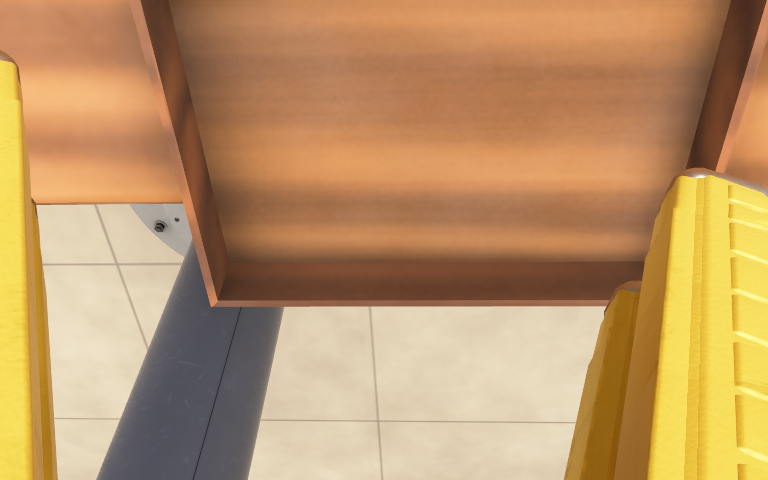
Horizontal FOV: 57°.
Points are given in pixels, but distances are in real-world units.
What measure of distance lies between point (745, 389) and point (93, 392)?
1783 mm

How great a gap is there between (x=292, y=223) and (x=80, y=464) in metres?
1.880

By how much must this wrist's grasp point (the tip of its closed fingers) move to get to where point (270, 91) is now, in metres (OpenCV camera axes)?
(-0.029, -0.040, 0.082)

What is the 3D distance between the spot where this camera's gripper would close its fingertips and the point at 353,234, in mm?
118

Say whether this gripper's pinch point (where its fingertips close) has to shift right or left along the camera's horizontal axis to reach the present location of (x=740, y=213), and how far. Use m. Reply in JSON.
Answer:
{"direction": "right", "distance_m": 0.070}

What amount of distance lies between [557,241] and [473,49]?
0.083 m

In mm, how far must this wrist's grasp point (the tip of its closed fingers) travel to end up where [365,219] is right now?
113

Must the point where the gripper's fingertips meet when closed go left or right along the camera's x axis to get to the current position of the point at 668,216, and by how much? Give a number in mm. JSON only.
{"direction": "right", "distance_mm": 58}

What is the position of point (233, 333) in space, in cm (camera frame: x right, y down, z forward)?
(-17.5, 10.9, 82.6)

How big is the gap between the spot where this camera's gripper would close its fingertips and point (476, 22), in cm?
9.3

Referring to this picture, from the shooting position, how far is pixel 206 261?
24.7 centimetres

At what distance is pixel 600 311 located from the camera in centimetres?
144.8

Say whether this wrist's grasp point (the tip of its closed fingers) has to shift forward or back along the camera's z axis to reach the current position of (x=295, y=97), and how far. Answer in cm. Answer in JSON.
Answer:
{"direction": "forward", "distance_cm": 8.3}

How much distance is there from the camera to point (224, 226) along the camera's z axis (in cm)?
26.4

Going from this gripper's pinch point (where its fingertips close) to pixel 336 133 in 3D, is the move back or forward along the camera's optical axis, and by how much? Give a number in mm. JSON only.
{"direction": "forward", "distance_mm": 91}

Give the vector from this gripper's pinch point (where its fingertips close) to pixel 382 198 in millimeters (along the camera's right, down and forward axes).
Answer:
(7, -7, 107)

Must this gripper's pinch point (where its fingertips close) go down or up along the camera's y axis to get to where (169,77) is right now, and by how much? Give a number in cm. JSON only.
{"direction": "up", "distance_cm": 4.0}

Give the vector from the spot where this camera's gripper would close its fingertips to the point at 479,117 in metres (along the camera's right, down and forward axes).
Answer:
(0.038, -0.032, 0.085)

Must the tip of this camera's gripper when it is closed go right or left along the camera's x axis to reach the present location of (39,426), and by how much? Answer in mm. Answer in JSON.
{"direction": "left", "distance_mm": 31}

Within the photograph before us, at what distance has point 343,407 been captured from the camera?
5.502 ft
